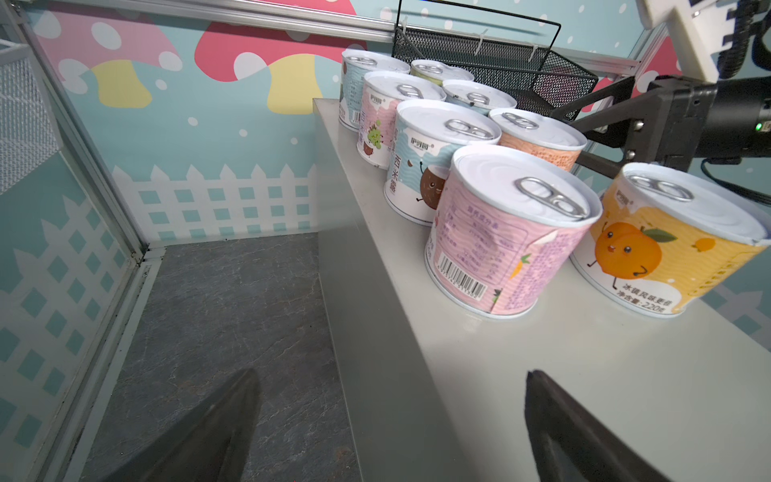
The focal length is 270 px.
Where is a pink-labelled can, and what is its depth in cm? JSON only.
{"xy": [518, 211], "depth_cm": 11.1}
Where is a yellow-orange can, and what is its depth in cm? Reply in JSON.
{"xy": [676, 233], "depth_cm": 13.6}
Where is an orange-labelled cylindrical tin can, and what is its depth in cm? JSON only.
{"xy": [536, 134], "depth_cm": 19.9}
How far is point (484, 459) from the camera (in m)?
0.101
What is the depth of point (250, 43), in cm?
46.3
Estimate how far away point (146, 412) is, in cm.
37.5
